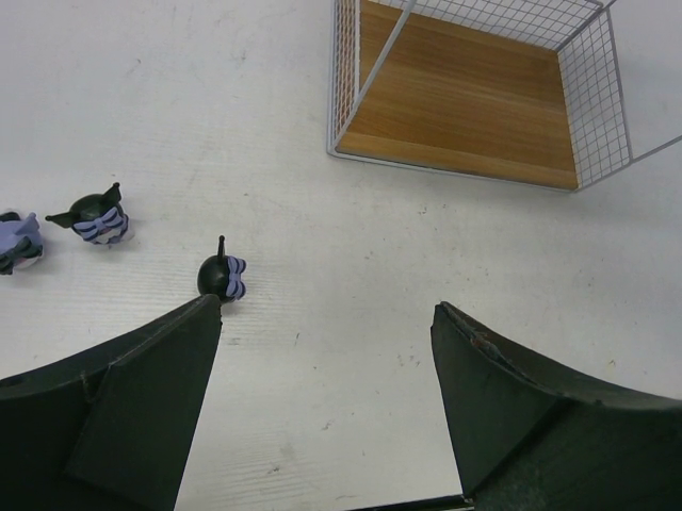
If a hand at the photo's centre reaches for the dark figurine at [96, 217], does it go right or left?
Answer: Left.
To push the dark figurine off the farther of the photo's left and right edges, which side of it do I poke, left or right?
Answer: Left.
